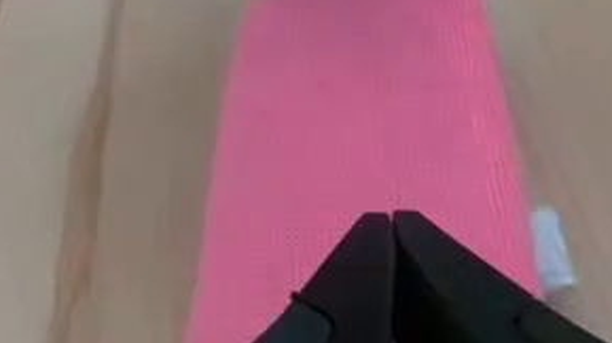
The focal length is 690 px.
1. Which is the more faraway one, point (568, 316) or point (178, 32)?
point (178, 32)
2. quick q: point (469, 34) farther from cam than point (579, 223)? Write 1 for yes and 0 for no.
1
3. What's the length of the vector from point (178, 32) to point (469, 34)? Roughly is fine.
approximately 10 centimetres
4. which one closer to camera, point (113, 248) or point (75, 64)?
point (113, 248)
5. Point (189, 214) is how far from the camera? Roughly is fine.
approximately 19 centimetres
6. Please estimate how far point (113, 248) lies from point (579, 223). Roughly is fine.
approximately 12 centimetres
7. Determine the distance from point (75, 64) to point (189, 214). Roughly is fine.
approximately 8 centimetres
